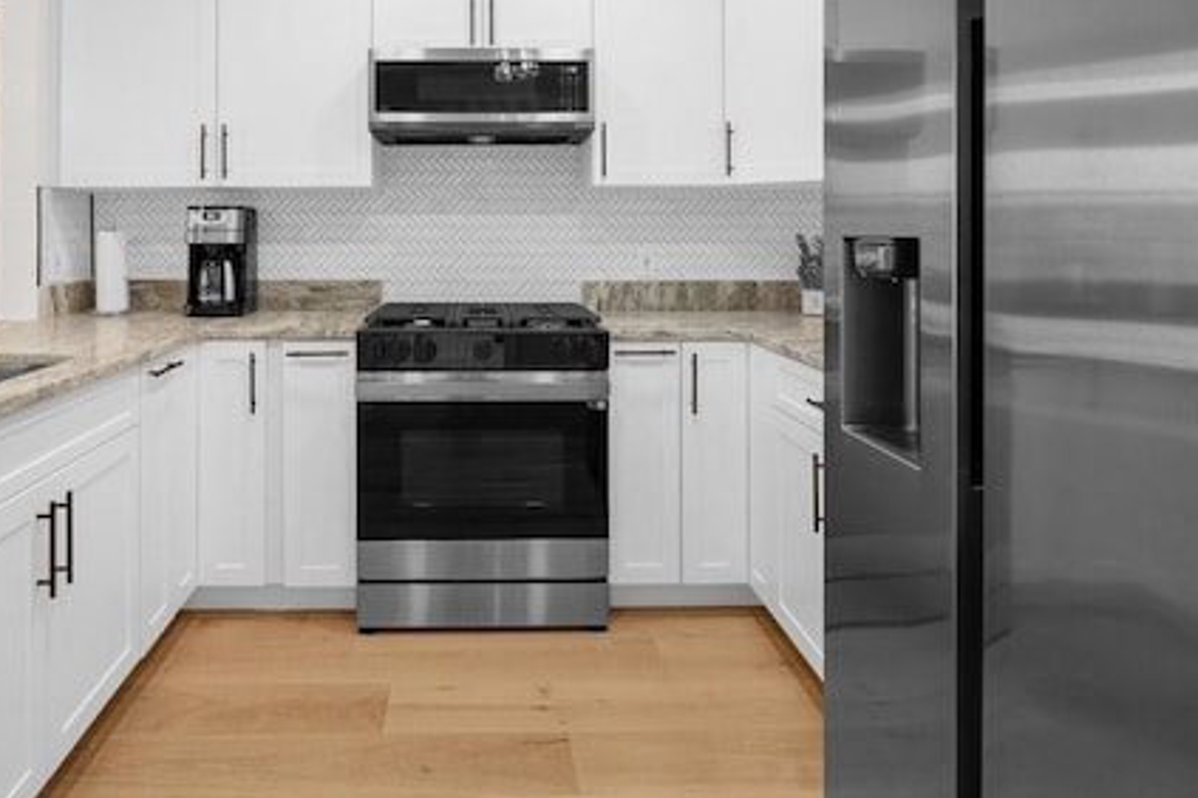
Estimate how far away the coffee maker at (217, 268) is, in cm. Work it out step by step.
Opposite edges: (221, 205), (221, 316)
Real size ≈ 39.3 cm
Apparent size = 316 − 205 = 111 px
Focal length ≈ 990 px
Depth = focal length × real size ÷ apparent size = 990 × 39.3 ÷ 111 = 350.5 cm
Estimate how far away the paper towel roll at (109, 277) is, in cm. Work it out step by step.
Opposite edges: (112, 229), (112, 315)
Real size ≈ 31.3 cm
Apparent size = 315 − 229 = 86 px
Depth = focal length × real size ÷ apparent size = 990 × 31.3 ÷ 86 = 360.3 cm
